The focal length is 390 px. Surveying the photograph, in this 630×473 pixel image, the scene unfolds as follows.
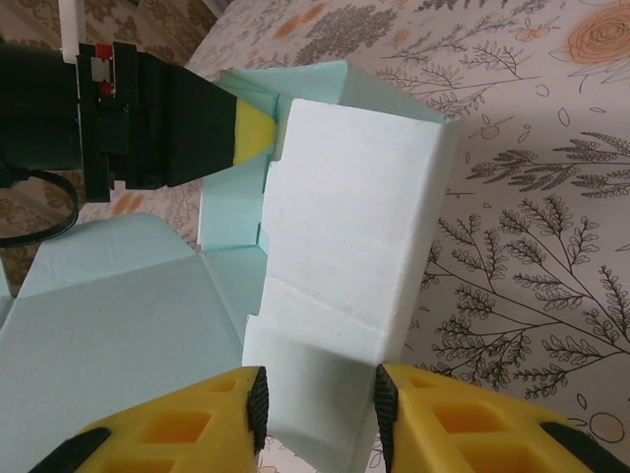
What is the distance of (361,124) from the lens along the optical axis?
89 millimetres

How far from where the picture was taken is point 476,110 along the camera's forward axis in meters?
0.226

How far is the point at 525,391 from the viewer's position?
0.142 m

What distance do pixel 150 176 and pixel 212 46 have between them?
0.518 metres

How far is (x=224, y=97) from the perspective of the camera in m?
0.195

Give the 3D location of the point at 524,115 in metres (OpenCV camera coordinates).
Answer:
(0.111, -0.065, 0.205)

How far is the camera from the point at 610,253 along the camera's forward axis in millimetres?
149

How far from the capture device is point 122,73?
158mm

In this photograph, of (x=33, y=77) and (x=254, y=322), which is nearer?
(x=254, y=322)

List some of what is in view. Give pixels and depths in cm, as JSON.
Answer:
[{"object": "box", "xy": [344, 236], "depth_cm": 9.3}]

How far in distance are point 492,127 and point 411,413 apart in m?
0.191

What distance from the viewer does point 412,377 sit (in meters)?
0.081

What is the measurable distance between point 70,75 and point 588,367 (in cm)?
23.9

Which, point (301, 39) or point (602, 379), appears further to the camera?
point (301, 39)

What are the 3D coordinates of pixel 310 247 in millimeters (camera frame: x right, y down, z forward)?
(-2, 3, 99)

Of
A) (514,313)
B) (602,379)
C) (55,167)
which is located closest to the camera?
(602,379)

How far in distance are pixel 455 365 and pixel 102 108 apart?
0.596 feet

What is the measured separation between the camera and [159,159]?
196 millimetres
